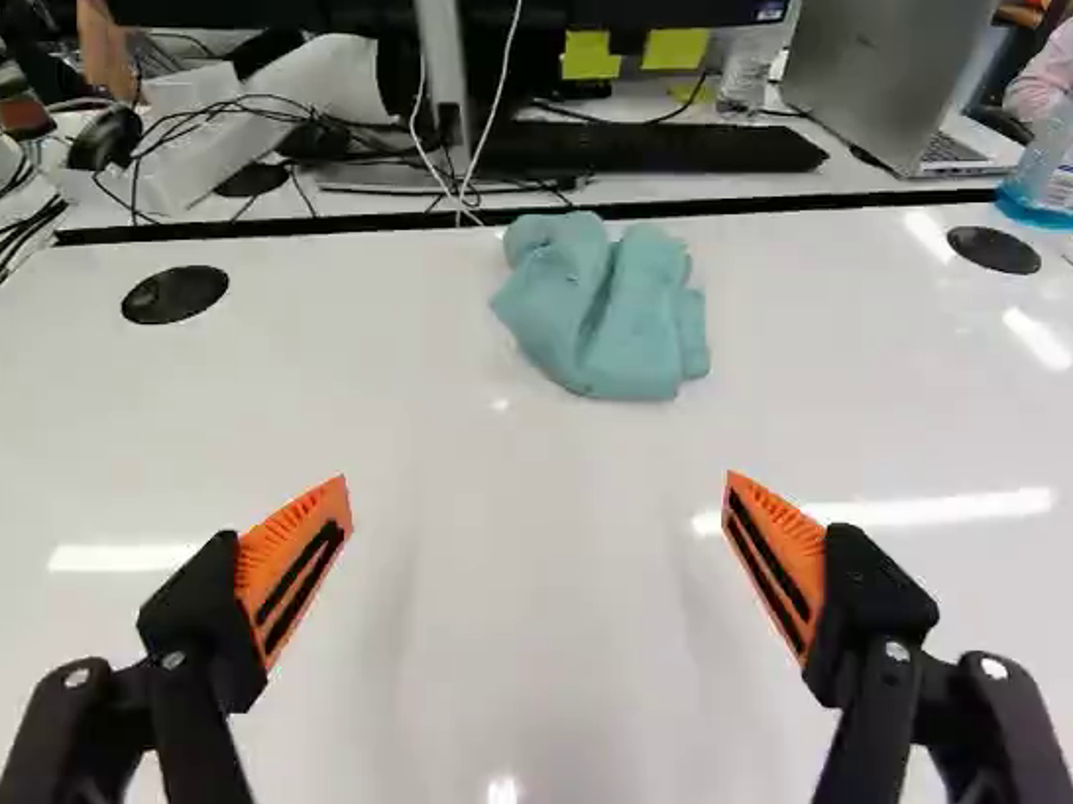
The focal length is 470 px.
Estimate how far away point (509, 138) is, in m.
0.595
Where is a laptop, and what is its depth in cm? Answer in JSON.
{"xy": [899, 8], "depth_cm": 53.9}
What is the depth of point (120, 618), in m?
0.241
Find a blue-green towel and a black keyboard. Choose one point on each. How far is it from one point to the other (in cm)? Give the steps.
Blue-green towel: at (602, 313), depth ≈ 38.2 cm
Black keyboard: at (541, 150), depth ≈ 57.2 cm
Gap in the image plane ≈ 23.4 cm
Depth gap = 57.2 - 38.2 = 19.0 cm
Distance = sqrt(gap in the image plane^2 + depth gap^2) = sqrt(23.4^2 + 19.0^2) = 30.1 cm
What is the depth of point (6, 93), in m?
0.492
